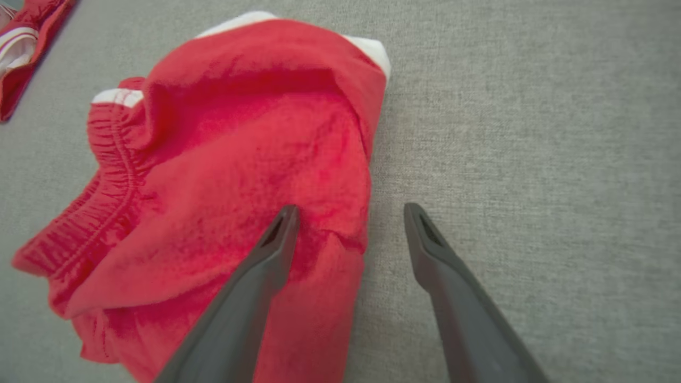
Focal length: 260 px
Identify whichever of the spot at (451,90) and the spot at (289,61) lies farther from the camera. Reply in plain English. Answer: That would be the spot at (451,90).
I'd like the distance from the camera to the spot at (451,173). I need it in cm. Reply in plain English. Answer: 11.7 cm or so.
Okay, the spot at (55,51) versus the spot at (232,206): which one's closer to the camera? Reply in plain English. Answer: The spot at (232,206), I think.
Which object, the spot at (572,102) or the spot at (265,256), has more distance to the camera? Reply in plain English. Answer: the spot at (572,102)
How far off is the spot at (451,173) from the spot at (55,51) (cm)? Reply in plain English. Answer: That's roughly 44.3 cm.
